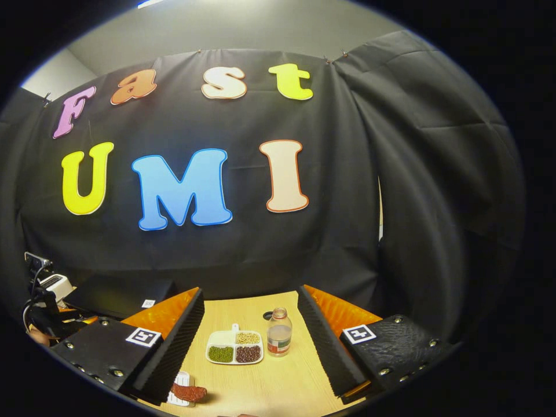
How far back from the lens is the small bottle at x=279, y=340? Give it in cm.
Approximately 31.9 cm
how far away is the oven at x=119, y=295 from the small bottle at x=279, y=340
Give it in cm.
Approximately 44.8 cm
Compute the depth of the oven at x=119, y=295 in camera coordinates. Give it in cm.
Approximately 31.7 cm
